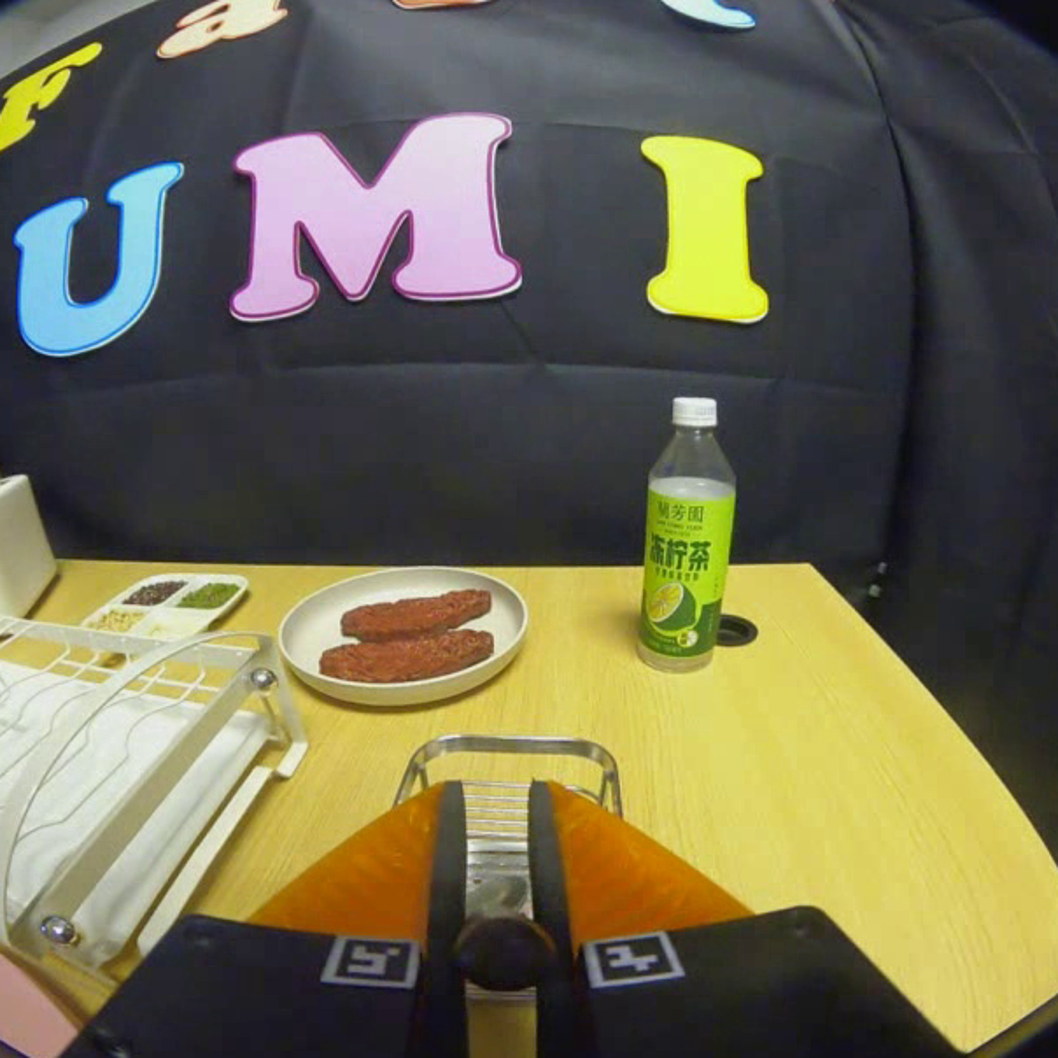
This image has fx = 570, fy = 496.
**Which half of a non-mirrored copy of this photo contains the part of the small divided tray seen at (165, 601), right or left?**
Left.

**Because of the pale dish seen at (305, 631), which side of the frame is the safe lane, left or right?**
Right.

